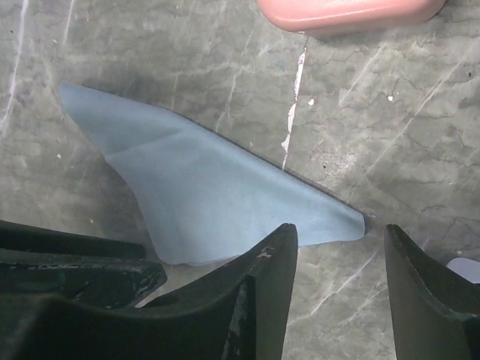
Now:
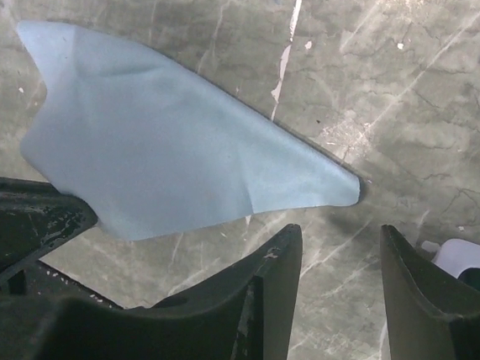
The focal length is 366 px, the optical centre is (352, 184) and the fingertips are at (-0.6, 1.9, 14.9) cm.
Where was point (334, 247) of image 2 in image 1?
[347, 278]
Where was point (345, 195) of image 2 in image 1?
[353, 230]
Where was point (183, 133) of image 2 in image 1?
[209, 185]
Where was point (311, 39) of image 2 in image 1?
[313, 97]
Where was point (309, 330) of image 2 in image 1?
[329, 359]
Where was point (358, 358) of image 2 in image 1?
out of view
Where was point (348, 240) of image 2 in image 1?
[358, 270]
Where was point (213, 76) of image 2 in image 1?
[229, 133]
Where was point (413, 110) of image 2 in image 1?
[406, 151]
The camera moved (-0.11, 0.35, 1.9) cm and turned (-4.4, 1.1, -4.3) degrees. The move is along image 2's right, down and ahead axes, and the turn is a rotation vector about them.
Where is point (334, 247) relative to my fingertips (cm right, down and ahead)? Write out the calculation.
In image 1: (347, 278)
Lens distortion: small
Without the rotation = (347, 278) rotated by (4.4, -1.1, 4.3) degrees = (334, 248)
Disparity in y = 248 - 247 = 1 px, too small to triangulate
Depth ≈ 17.1 cm
Right of the camera = (x - centre x) · depth / focal length = (334 - 352) · 17.1 / 366 = -0.8 cm
Down from the camera = (y - centre y) · depth / focal length = (247 - 184) · 17.1 / 366 = 2.9 cm
From the fingertips = (right, down, depth) - fingertips = (-0.8, 2.9, 17.1) - (-0.6, 1.9, 14.9) = (-0.2, 1.0, 2.2) cm
Between the fingers? no
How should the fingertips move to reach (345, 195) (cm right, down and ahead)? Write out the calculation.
In image 1: (353, 230)
Lens distortion: small
Without the rotation = (353, 230) rotated by (4.4, -1.1, 4.3) degrees = (344, 201)
Disparity in y = 201 - 195 = 6 px, too small to triangulate
Depth ≈ 15.9 cm
Right of the camera = (x - centre x) · depth / focal length = (345 - 352) · 15.9 / 366 = -0.3 cm
Down from the camera = (y - centre y) · depth / focal length = (195 - 184) · 15.9 / 366 = 0.5 cm
From the fingertips = (right, down, depth) - fingertips = (-0.3, 0.5, 15.9) - (-0.6, 1.9, 14.9) = (0.3, -1.4, 1.0) cm
Between the fingers? no
